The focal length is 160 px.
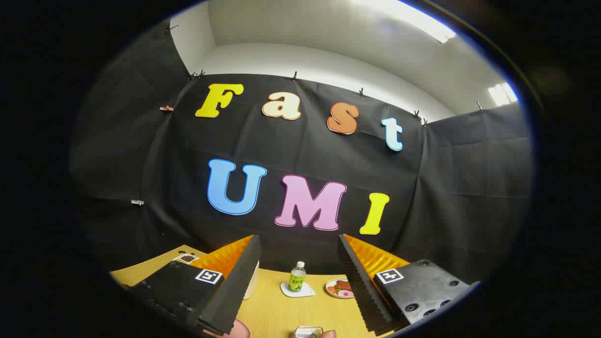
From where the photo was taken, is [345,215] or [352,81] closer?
[345,215]

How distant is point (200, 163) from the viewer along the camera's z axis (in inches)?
31.37

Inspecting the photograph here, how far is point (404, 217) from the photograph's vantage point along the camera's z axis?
2.782 ft

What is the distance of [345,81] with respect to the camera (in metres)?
1.52

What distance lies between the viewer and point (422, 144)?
931mm

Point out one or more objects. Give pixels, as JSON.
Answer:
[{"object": "wooden table", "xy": [274, 314]}]

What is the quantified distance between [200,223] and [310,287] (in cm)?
71.5

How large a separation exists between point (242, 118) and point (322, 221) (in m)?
0.80

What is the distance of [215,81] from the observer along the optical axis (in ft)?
2.87

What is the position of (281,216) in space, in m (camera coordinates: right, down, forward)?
(-0.100, 0.283, 0.793)

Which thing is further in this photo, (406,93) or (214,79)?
(406,93)

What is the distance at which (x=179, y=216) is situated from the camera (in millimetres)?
745

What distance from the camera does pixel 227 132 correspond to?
832mm

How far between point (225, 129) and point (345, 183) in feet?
2.52

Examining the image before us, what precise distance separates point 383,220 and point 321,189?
459 millimetres

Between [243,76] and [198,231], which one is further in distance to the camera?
[243,76]

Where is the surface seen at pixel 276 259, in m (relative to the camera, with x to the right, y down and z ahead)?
(-0.137, 0.579, 0.759)

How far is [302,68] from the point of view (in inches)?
57.49
